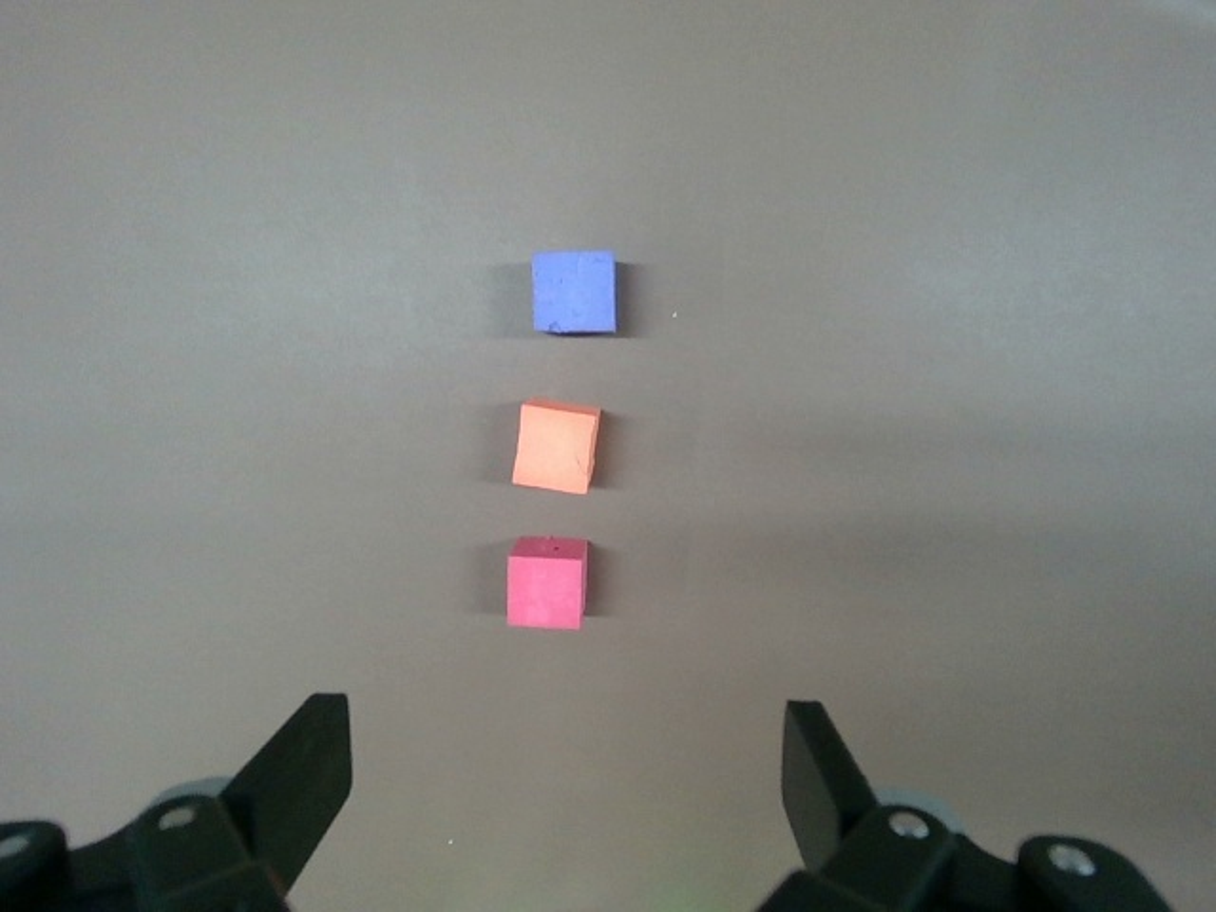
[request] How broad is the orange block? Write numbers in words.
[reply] six centimetres
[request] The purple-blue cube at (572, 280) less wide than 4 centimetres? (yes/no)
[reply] no
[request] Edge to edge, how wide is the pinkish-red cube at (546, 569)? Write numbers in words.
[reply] six centimetres
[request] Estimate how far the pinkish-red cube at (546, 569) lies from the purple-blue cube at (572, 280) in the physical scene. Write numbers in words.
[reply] twenty-three centimetres
